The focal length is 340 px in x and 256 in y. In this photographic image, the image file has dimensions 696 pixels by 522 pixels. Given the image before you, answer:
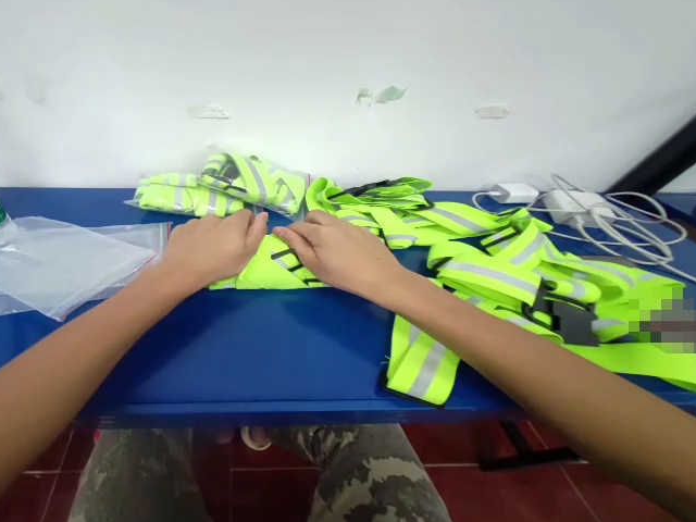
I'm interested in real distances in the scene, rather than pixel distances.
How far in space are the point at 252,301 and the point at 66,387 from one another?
194 millimetres

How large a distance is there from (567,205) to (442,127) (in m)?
0.233

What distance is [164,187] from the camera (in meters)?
0.386

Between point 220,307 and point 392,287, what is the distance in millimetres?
167

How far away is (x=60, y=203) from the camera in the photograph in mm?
400

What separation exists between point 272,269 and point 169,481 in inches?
15.03

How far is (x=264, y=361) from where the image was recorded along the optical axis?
0.995 feet

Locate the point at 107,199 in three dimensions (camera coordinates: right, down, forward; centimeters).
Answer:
(-34.5, -11.9, 41.5)

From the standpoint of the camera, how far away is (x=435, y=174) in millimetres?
624

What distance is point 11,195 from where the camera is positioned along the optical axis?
380mm

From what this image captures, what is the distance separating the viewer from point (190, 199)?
393 mm

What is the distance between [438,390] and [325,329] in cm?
10.3

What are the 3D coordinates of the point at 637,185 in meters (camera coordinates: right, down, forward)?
(0.436, -0.167, 0.719)

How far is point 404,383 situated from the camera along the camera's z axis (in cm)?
29.3

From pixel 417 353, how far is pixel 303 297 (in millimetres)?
116

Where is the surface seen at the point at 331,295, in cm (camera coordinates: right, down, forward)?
(-2.0, 4.5, 36.1)

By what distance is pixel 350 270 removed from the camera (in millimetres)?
309

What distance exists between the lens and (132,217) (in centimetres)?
42.0
